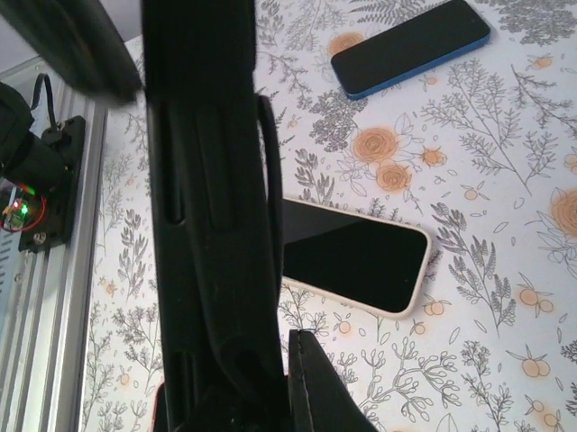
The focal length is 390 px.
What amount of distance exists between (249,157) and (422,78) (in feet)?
1.25

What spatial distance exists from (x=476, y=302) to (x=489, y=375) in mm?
49

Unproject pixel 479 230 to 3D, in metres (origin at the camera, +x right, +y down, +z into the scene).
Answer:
(0.147, 0.012, 0.307)

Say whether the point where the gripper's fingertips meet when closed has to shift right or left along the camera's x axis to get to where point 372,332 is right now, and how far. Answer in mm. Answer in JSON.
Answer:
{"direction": "right", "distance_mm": 67}

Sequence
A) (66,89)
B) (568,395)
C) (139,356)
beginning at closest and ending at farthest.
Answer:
(568,395) → (139,356) → (66,89)

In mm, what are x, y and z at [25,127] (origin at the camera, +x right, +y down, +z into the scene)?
(-284, -96, 401)

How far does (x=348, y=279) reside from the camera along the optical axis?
30.8 centimetres

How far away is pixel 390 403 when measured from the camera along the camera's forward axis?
0.27 metres

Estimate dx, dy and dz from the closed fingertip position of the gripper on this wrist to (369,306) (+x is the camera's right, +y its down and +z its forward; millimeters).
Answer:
(63, 33, 198)

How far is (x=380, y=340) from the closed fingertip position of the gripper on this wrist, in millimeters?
217

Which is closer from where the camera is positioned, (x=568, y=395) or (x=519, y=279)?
(x=568, y=395)

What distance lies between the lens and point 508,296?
28.0cm

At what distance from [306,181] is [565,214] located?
20.7 centimetres

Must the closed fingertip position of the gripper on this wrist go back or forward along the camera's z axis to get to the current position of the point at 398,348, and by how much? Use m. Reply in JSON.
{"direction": "forward", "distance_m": 0.190}

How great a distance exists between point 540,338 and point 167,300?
0.930 feet

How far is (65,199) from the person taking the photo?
1.466 feet

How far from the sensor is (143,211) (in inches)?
16.62

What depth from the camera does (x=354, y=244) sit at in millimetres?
320

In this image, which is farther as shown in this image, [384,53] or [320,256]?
[384,53]

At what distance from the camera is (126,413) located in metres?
0.32

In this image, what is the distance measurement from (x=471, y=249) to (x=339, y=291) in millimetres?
106

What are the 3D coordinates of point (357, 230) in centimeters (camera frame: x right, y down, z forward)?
(5.7, 1.2, 32.5)

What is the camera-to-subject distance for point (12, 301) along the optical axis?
0.42 metres

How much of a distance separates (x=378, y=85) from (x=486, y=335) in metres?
0.25

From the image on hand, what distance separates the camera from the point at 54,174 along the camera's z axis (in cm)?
44.8

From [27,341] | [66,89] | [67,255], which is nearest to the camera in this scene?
[27,341]

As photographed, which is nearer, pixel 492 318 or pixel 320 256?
pixel 492 318
